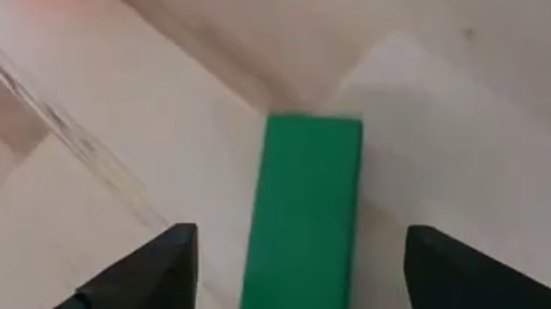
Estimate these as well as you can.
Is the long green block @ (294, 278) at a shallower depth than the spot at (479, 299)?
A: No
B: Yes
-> A
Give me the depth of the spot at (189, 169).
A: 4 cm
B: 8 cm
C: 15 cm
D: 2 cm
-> C
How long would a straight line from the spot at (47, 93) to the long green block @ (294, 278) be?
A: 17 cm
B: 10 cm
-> B
